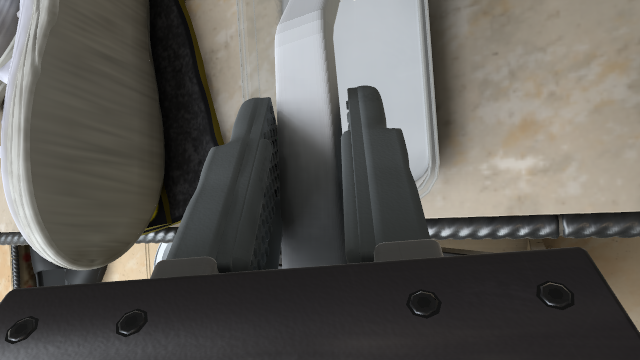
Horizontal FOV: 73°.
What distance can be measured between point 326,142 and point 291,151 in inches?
0.47

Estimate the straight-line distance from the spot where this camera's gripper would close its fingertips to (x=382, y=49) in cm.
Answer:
14.8

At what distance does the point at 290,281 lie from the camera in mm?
67

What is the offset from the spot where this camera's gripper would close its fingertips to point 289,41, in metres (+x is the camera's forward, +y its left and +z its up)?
(-0.010, 0.008, 0.027)

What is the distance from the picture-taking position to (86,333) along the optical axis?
0.06m

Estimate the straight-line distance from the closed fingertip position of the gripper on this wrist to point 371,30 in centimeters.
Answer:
15.5

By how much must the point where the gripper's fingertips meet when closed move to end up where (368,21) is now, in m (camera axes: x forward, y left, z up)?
(0.129, -0.034, 0.085)

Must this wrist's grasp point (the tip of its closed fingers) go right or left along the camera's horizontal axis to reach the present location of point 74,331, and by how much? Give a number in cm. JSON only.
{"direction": "left", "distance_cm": 3.5}

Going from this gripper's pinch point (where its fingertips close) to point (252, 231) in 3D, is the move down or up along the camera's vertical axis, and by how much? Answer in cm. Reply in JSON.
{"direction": "down", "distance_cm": 3.0}

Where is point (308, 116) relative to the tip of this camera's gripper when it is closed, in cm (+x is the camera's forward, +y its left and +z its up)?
(-1.9, 0.2, 0.1)

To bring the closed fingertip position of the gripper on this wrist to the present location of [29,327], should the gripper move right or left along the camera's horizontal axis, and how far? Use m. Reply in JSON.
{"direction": "left", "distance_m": 0.043}

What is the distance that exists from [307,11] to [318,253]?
8.1 centimetres

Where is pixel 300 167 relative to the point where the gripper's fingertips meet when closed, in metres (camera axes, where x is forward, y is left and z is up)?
(-0.022, 0.004, -0.015)

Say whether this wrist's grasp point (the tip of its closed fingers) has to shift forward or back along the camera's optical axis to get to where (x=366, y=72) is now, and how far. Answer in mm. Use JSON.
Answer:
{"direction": "forward", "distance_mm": 130}

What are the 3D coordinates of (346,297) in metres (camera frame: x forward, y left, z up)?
(0.063, -0.004, -0.017)

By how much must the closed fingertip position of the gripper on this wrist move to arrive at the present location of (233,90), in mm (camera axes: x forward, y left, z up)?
(204, 69, 55)

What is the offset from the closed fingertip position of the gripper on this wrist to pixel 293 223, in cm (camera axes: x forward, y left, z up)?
(-2.4, 0.6, -3.2)

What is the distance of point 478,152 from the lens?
27.8 cm

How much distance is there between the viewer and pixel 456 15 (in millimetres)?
283
